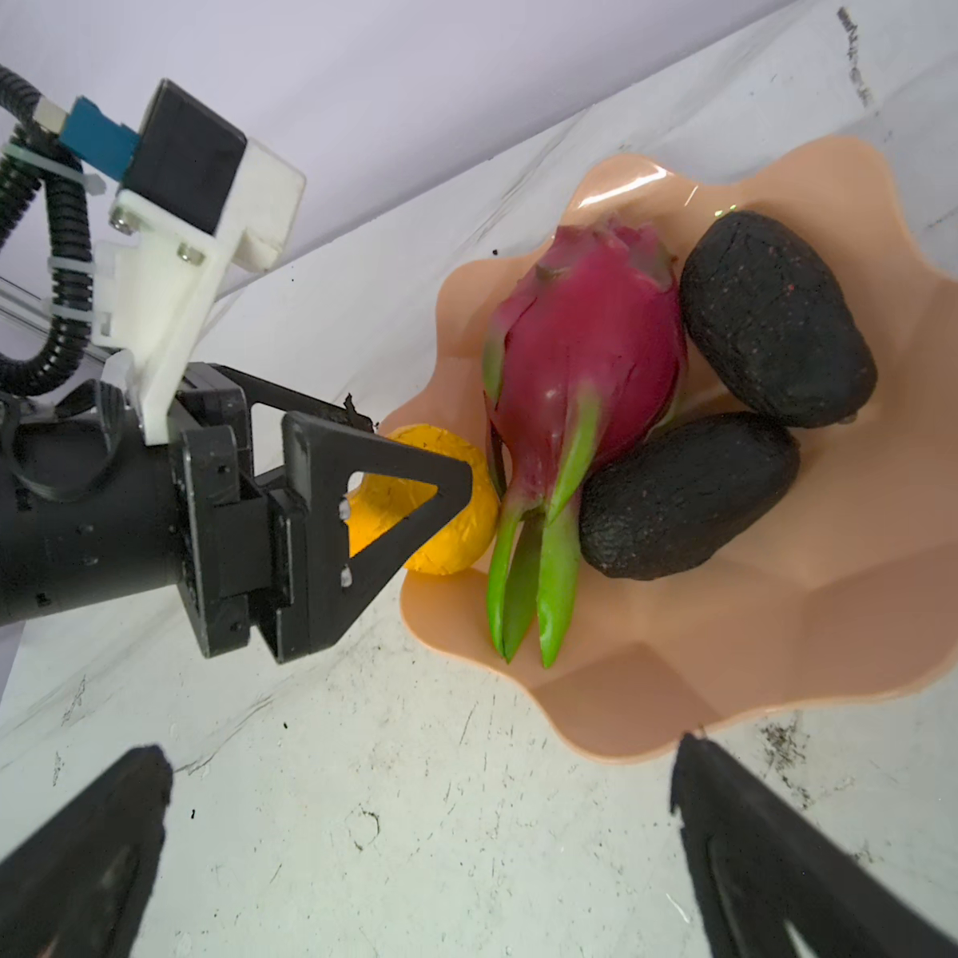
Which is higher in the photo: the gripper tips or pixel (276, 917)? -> the gripper tips
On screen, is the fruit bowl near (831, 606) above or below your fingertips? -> above
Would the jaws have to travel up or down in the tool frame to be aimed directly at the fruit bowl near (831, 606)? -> down
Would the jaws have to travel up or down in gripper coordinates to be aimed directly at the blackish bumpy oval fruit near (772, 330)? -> up
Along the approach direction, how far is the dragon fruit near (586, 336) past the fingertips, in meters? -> 0.16
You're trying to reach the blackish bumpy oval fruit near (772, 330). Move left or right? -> right
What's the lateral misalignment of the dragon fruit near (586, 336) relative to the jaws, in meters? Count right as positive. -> 0.07
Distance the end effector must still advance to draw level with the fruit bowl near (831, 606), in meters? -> 0.09
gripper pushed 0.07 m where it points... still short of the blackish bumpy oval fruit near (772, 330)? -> yes
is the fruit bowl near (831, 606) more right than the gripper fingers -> yes
